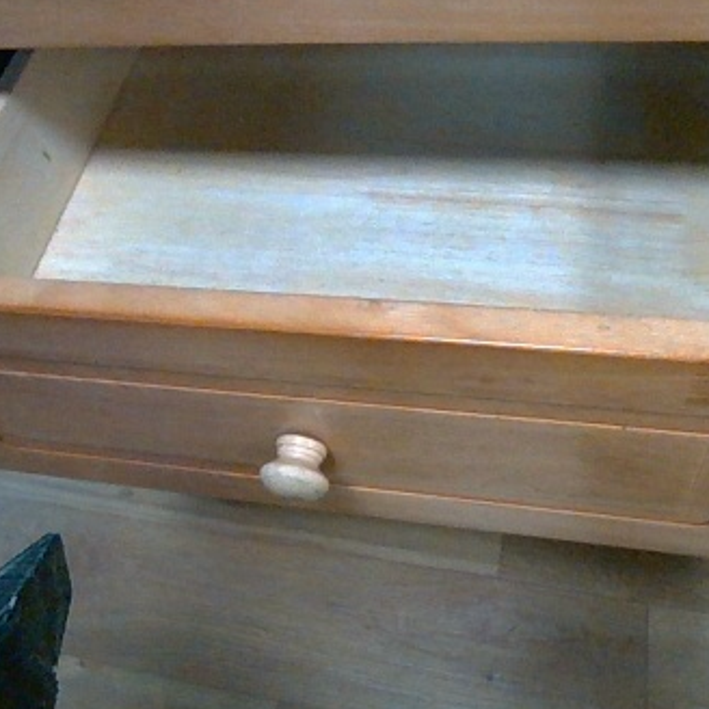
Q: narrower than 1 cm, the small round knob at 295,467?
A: nope
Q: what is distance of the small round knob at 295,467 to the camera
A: 29.7 cm
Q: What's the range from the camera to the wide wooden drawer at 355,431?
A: 29.4 cm
